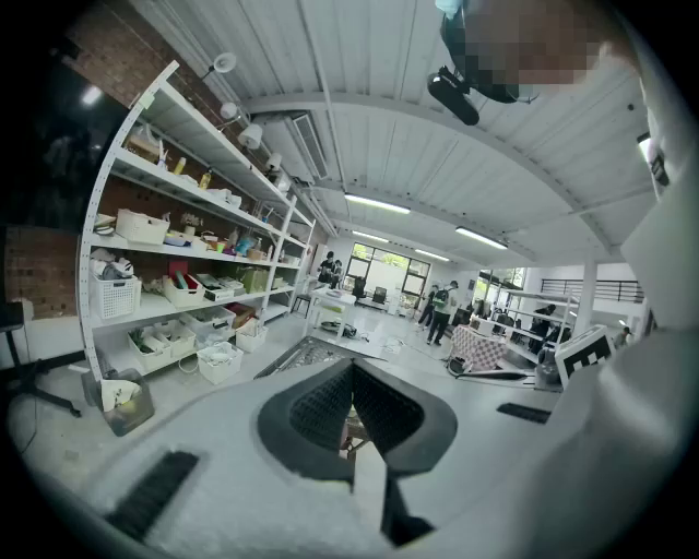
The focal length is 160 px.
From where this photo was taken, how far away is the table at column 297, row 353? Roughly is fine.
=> ~0.9m
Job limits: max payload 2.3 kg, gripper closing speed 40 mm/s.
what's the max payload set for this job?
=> 2.3 kg
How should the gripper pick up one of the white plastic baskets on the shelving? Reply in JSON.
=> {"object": "white plastic basket", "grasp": "pinch the top rim", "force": "moderate, so the plastic doesn't flex", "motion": "lift slightly, then pull straight out from the shelf", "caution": "keep it level so the contents don't spill"}
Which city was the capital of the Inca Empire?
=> Cusco, in present-day Peru, was the capital of the Inca Empire.
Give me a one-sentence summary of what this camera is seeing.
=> A fisheye view past a dark gripper shows a bright workshop with white shelves full of baskets and supplies on the left, and several people and work tables further back.
